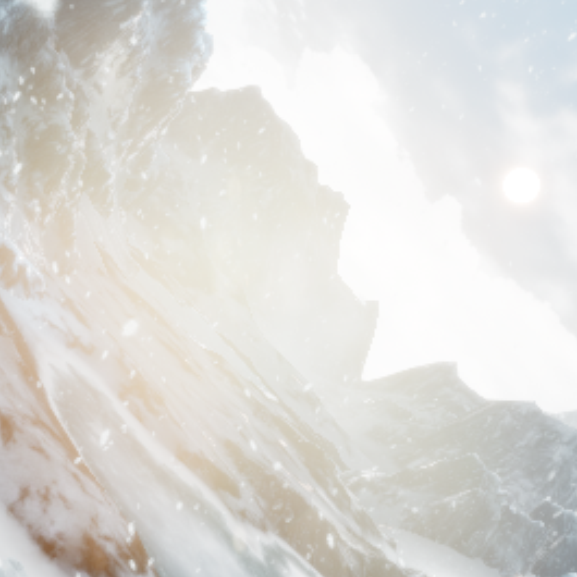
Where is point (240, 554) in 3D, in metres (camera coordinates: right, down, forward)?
(-0.99, 5.75, 15.51)

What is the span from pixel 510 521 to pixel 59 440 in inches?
1554

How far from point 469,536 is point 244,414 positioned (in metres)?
19.0

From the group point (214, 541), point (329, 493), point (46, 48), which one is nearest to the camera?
point (214, 541)

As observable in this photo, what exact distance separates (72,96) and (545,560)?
39691 millimetres

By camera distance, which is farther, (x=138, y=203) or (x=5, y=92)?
(x=138, y=203)

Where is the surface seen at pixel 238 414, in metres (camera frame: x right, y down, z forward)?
(-1.96, 5.11, 28.96)

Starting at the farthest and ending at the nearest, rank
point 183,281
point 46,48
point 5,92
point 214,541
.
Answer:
point 183,281
point 46,48
point 5,92
point 214,541

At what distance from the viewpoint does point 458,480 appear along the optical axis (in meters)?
44.4

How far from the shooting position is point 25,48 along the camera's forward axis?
1911 centimetres

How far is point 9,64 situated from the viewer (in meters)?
18.6

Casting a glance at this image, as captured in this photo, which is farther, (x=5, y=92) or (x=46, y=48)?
(x=46, y=48)

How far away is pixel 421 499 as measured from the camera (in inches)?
1674

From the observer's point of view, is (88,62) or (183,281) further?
(183,281)

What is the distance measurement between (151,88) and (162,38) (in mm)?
2726

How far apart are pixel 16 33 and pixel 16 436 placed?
13.1m

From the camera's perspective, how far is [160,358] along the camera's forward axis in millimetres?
24125

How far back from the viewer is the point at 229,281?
7362cm

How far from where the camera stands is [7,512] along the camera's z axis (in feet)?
27.5

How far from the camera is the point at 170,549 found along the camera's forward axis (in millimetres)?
12755

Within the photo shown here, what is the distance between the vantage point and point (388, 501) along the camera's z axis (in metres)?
41.0

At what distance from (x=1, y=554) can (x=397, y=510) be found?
3584 cm

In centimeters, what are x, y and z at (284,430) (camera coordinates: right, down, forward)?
(-10, 660, 3322)
